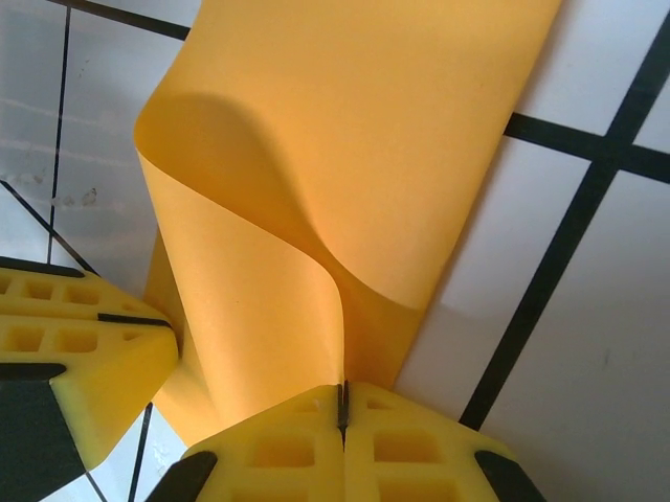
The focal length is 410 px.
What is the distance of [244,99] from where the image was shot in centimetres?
10.5

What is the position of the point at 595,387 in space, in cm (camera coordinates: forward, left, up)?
(6.8, -4.3, -2.2)

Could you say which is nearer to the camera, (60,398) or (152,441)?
(60,398)

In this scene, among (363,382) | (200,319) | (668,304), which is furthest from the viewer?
(200,319)

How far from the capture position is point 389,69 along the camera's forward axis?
8.1 centimetres

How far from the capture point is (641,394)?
0.064 m

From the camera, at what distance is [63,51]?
171 millimetres

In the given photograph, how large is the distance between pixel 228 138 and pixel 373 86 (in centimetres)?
4.4

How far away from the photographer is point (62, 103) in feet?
0.579

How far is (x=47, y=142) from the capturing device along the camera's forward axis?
0.621 ft

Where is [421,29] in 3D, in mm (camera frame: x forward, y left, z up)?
(76, -16, 42)

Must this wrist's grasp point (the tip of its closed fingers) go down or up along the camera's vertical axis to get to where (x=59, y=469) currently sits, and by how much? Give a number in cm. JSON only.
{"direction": "down", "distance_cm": 2.3}

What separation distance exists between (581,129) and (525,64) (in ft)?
0.047

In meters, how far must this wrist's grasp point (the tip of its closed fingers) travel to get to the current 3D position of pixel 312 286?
0.028

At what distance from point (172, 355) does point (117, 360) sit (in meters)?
0.023

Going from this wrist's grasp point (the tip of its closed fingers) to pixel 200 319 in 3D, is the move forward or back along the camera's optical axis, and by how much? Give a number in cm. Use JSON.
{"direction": "forward", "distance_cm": 2.8}

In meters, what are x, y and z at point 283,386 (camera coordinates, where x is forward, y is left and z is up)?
(0.104, 0.013, -0.033)

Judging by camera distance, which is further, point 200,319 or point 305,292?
point 200,319

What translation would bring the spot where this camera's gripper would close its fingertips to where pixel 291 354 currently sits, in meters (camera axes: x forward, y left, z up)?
(0.009, 0.013, 0.010)

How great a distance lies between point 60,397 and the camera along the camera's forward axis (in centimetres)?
10.0

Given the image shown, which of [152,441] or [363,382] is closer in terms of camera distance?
[363,382]

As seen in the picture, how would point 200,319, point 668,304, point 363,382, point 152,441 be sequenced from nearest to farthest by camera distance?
point 668,304, point 363,382, point 200,319, point 152,441

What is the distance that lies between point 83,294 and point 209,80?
0.080 m

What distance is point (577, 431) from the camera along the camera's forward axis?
0.229ft

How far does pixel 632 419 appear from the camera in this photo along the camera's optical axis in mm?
65

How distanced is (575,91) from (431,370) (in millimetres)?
57
